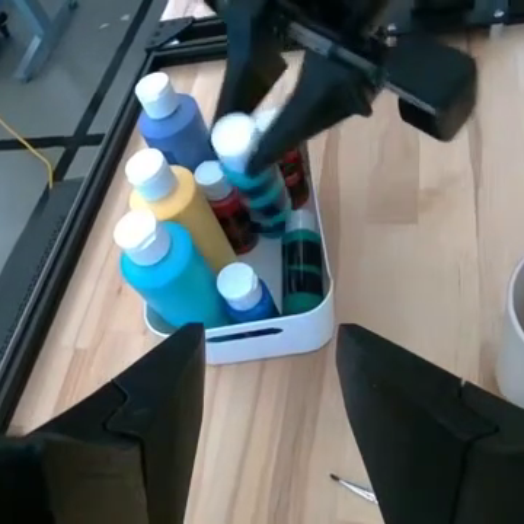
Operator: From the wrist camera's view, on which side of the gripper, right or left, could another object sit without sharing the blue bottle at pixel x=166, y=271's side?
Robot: right
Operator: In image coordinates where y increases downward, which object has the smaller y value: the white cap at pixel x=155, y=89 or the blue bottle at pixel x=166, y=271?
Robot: the white cap
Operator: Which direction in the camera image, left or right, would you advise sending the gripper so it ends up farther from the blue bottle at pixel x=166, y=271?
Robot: right
